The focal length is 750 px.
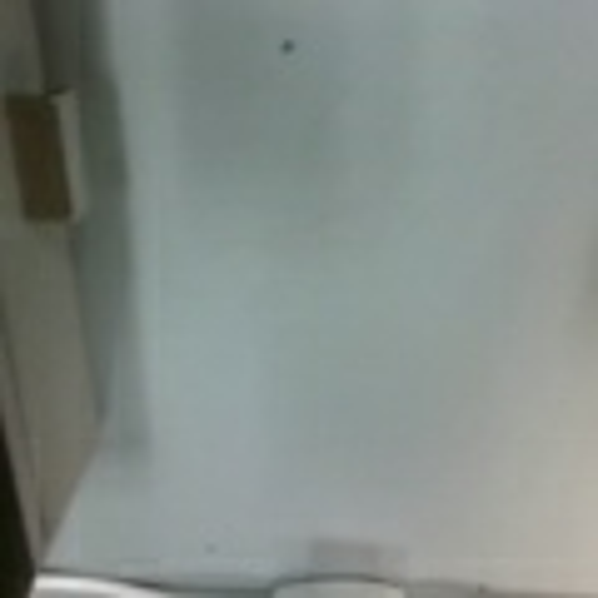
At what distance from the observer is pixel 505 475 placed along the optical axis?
0.313m

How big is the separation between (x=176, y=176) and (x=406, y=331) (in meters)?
0.099

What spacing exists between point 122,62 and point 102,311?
0.295 ft

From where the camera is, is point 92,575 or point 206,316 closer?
point 206,316

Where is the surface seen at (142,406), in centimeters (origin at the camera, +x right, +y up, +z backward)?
(-7.2, -3.3, -30.2)

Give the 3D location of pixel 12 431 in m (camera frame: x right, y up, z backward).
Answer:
(-0.089, -0.031, -0.219)

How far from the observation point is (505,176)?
25.0cm

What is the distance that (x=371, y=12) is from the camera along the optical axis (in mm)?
228

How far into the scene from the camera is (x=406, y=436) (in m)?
0.305

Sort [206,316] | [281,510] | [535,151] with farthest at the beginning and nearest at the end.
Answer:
[281,510], [206,316], [535,151]

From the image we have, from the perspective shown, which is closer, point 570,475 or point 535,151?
point 535,151

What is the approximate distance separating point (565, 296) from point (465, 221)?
1.85 inches

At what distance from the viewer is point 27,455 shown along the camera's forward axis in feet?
0.753

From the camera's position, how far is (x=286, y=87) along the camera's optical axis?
0.788 feet

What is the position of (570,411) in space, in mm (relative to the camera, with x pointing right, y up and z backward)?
(96, -34, -296)

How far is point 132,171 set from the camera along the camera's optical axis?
0.839ft

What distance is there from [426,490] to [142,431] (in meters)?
0.121

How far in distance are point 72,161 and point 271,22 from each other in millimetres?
73

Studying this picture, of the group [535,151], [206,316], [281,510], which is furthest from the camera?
[281,510]

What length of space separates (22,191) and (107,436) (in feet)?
0.406

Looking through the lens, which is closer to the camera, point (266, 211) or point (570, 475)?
point (266, 211)

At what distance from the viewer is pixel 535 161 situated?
0.811 feet

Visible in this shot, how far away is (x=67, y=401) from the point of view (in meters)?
0.261
